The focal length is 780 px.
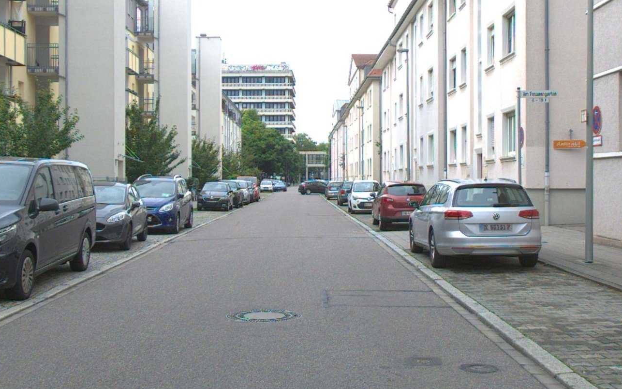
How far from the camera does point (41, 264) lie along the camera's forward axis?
37.9 ft

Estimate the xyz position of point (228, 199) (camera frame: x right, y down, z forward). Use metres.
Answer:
(-4.34, 0.23, 40.92)

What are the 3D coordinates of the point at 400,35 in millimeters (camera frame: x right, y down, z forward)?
(5630, -9540, 48864)

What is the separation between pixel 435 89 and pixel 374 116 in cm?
3387

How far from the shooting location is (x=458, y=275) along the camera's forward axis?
39.7 ft

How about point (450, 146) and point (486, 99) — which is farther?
point (450, 146)

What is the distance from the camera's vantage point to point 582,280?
11305mm

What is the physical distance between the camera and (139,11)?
207 ft

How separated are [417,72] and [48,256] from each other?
32.7m

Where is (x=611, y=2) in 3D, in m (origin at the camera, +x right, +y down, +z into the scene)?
(6.11, -3.72, 15.77)

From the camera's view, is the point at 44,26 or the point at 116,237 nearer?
the point at 116,237

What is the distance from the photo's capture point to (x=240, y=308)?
912 cm

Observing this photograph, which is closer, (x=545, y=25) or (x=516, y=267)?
(x=516, y=267)

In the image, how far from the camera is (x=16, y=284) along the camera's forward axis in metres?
10.3

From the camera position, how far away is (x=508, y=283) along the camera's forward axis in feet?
36.7

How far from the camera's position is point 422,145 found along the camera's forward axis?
135 ft

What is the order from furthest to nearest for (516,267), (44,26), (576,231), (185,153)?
(185,153) > (44,26) > (576,231) > (516,267)

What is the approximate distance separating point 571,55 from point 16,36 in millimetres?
22579

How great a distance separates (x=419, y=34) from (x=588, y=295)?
32.7 meters

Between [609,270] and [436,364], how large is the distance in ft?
21.3

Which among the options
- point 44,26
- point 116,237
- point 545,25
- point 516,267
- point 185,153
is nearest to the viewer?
point 516,267

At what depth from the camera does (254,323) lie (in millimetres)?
8167

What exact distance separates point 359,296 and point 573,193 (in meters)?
14.9
